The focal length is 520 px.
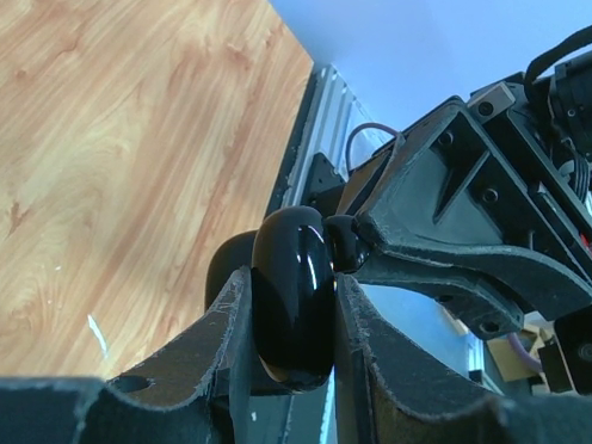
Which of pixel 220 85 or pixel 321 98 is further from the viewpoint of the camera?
pixel 321 98

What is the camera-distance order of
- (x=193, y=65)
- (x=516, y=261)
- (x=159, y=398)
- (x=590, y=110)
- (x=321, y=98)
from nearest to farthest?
(x=159, y=398), (x=516, y=261), (x=590, y=110), (x=193, y=65), (x=321, y=98)

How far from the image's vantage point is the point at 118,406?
0.132ft

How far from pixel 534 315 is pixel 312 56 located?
674 millimetres

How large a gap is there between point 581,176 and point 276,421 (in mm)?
359

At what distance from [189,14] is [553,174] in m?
0.476

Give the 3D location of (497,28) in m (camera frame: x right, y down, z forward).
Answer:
(0.295, -0.284, 0.748)

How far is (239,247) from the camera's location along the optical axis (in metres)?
0.165

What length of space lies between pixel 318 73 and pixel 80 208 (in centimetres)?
52.6

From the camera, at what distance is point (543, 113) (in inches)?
10.39

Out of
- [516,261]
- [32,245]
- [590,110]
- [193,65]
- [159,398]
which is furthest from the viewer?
[193,65]

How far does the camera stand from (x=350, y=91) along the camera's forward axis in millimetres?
871

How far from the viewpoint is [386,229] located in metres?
0.156

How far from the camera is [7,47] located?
380 millimetres

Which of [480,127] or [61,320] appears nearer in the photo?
[480,127]

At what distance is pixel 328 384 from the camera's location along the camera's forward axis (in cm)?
56.6

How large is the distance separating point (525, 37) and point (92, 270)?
0.684 metres

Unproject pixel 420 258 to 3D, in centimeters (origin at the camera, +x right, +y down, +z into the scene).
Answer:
(4.1, 1.2, 16.8)

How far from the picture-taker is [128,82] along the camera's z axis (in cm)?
46.7

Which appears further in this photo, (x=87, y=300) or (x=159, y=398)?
(x=87, y=300)

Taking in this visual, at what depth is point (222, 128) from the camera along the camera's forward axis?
1.835 ft

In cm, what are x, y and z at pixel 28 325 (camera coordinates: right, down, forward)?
(-17.3, 6.6, 33.3)

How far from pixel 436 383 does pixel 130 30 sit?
497 mm
